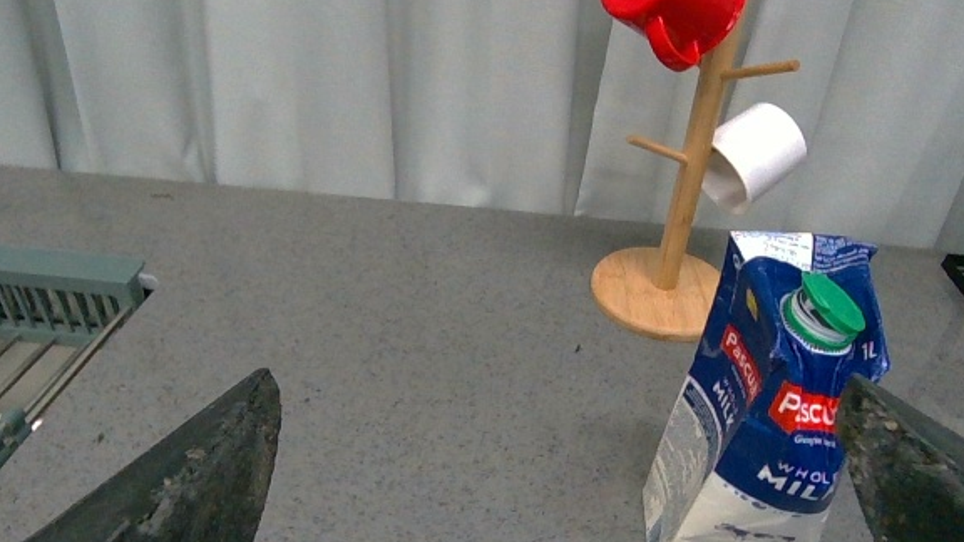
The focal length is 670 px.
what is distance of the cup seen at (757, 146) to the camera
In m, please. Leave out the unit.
0.521
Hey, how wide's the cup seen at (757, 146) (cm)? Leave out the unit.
6.3
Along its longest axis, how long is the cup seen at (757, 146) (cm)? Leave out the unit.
9.2
